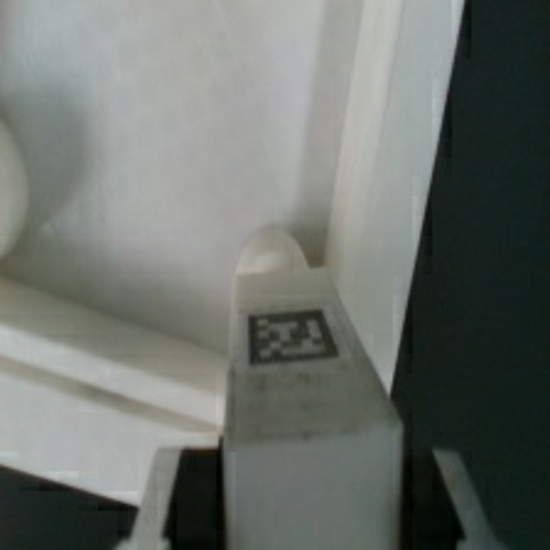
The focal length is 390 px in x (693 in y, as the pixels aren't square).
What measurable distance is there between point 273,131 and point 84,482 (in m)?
0.099

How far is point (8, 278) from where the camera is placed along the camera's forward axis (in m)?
0.149

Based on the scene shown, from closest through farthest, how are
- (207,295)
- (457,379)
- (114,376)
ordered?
(114,376), (207,295), (457,379)

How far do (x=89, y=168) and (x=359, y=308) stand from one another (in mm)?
104

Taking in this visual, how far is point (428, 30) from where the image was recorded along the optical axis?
0.125 meters

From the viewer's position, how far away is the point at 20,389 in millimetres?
132

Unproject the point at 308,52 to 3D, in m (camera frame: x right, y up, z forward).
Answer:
(0.011, 0.046, 0.147)

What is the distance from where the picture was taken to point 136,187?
14.9 cm

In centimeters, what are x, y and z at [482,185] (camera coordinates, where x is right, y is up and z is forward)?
(8.6, 2.0, 16.5)

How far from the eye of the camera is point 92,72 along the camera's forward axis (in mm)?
142

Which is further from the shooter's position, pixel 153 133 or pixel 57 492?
pixel 57 492

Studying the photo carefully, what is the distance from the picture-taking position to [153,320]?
0.512ft

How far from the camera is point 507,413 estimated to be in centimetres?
18.1

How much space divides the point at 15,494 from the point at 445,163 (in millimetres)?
198

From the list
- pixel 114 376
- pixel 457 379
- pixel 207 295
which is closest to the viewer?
pixel 114 376

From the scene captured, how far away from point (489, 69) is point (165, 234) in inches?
5.35

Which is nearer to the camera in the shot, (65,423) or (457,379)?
(65,423)

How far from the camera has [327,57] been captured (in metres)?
0.148

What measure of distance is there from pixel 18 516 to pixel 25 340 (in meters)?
0.067

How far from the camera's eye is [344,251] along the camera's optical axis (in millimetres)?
134

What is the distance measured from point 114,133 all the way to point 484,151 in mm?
149

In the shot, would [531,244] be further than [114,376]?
Yes

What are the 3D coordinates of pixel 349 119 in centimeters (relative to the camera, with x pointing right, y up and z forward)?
(2.7, 3.2, 14.6)
